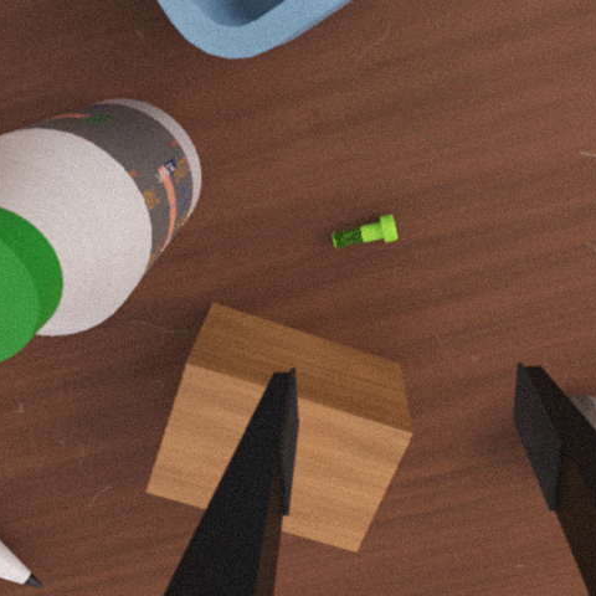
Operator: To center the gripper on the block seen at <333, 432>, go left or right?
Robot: Confirmed: left.
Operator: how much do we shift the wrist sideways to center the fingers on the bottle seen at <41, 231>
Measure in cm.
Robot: It's 7.5 centimeters to the left.
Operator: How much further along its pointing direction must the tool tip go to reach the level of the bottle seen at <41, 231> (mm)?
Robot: The bottle seen at <41, 231>: 18 millimeters.
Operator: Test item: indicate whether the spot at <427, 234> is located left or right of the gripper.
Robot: The spot at <427, 234>? right.
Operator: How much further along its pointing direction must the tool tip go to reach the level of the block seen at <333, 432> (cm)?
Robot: Roughly 6.9 centimeters ahead of the tips.
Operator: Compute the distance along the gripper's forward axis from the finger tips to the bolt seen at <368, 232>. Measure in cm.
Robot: Still 11.2 centimeters.
